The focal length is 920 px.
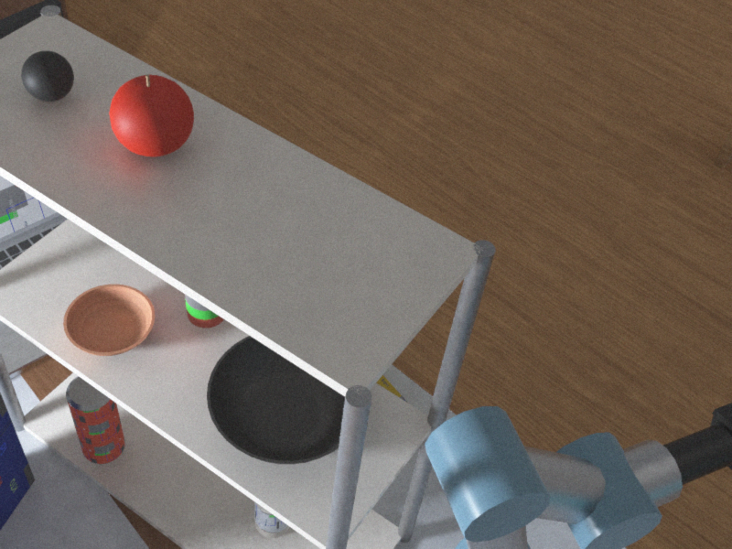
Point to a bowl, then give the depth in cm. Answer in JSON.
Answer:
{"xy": [273, 406], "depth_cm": 91.8}

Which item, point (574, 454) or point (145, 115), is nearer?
point (145, 115)

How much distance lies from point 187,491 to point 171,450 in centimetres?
6.2

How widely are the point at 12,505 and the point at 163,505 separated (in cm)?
17.9

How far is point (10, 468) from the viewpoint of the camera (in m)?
1.07

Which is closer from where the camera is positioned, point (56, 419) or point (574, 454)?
point (574, 454)

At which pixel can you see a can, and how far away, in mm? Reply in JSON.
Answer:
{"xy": [95, 422], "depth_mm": 1073}

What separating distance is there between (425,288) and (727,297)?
6.949ft

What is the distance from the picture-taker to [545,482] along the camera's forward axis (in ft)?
2.55

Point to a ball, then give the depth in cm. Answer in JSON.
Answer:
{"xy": [48, 76], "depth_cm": 76.5}

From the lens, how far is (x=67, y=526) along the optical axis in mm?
1108

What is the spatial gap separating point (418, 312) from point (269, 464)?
28.4cm

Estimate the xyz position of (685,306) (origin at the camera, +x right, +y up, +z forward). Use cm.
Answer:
(88.6, -9.0, 254.3)

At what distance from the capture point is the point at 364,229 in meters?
0.73

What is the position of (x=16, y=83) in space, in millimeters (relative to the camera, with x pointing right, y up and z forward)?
(-308, 168, 808)

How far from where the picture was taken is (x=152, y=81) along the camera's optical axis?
0.73 m

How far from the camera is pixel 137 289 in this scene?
97.4 cm

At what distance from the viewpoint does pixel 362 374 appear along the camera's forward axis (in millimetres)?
642

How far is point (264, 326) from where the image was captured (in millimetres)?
661

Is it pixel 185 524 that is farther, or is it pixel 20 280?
pixel 185 524
